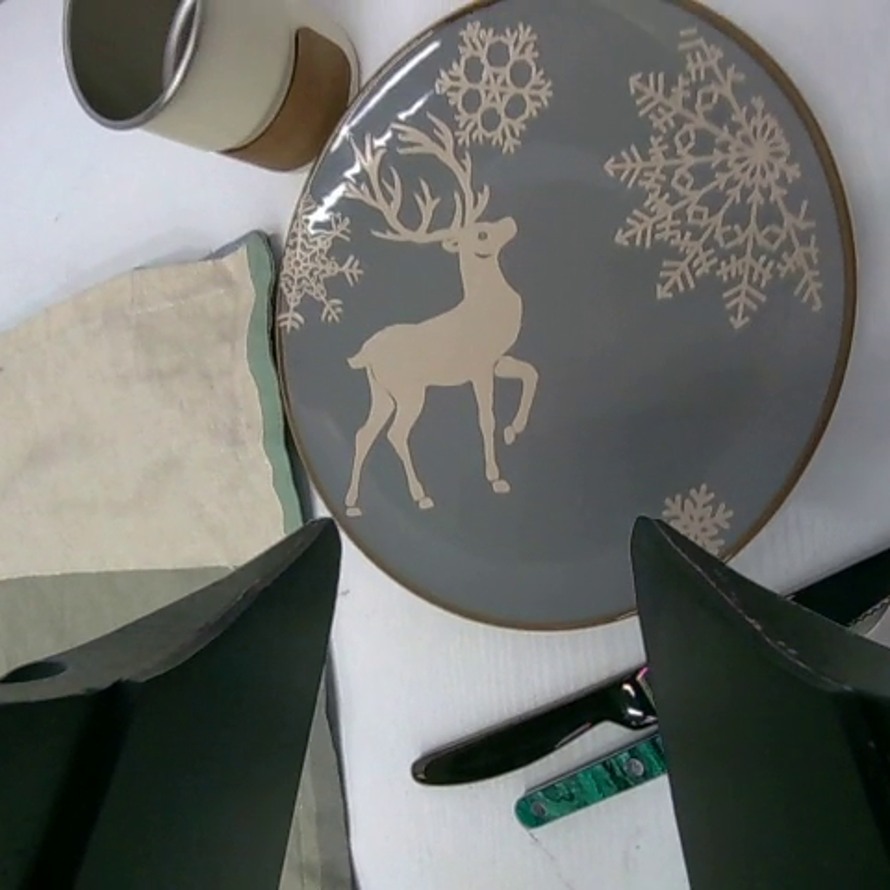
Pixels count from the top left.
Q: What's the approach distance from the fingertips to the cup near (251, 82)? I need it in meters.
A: The gripper's remaining advance to be level with the cup near (251, 82) is 0.180 meters.
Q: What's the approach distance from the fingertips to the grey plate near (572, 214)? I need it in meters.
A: The gripper's remaining advance to be level with the grey plate near (572, 214) is 0.138 meters.
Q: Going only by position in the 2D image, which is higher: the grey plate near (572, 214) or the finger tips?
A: The grey plate near (572, 214) is higher in the 2D image.
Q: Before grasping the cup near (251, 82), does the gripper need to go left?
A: Yes.
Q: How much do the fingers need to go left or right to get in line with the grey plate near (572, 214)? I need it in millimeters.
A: The left/right displacement of the grey plate near (572, 214) relative to the tool tip is 29 millimeters right.
